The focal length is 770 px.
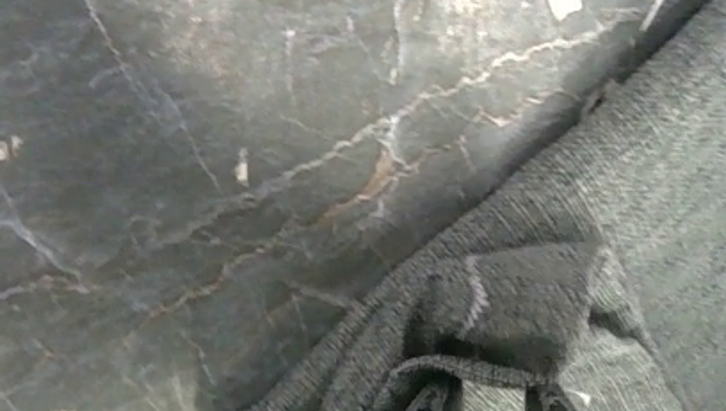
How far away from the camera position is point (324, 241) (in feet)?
0.431

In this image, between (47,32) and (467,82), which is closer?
(47,32)

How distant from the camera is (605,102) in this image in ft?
0.480

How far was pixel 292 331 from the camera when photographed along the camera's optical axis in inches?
5.33

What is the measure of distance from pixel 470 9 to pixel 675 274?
0.085 meters

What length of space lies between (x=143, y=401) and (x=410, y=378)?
0.143 feet

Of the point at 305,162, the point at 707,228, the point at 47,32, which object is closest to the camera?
the point at 47,32

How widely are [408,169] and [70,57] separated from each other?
0.176ft

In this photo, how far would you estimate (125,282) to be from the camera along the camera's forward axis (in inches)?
4.65

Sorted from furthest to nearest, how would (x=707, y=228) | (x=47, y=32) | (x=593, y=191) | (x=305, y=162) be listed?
(x=707, y=228) > (x=593, y=191) > (x=305, y=162) > (x=47, y=32)

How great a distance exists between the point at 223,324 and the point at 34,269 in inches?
1.15

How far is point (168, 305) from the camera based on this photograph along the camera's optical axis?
0.402ft

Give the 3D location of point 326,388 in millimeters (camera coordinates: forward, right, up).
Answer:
(138, -6, -33)

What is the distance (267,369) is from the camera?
136mm

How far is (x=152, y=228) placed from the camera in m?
0.117

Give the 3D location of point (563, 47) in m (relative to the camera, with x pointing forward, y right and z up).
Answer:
(0.139, 0.036, 0.029)

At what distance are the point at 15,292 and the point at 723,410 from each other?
196mm

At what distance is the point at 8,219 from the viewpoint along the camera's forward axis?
108 millimetres

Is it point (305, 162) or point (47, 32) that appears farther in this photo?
point (305, 162)

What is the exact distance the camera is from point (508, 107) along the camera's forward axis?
138 millimetres

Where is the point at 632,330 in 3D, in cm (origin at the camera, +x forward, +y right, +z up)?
(17.2, 6.3, -2.9)

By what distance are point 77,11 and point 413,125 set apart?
2.04 inches
